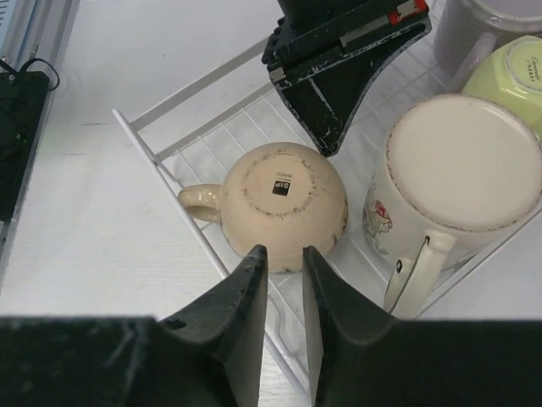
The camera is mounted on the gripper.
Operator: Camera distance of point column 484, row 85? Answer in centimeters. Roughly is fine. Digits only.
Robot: 27
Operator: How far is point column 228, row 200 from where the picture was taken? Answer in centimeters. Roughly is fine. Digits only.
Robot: 27
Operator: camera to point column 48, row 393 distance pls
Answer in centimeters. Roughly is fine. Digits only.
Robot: 3
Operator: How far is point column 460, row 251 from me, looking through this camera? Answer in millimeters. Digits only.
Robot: 239
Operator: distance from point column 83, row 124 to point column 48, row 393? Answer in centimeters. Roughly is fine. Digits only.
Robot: 49
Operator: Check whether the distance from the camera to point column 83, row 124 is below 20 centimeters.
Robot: No
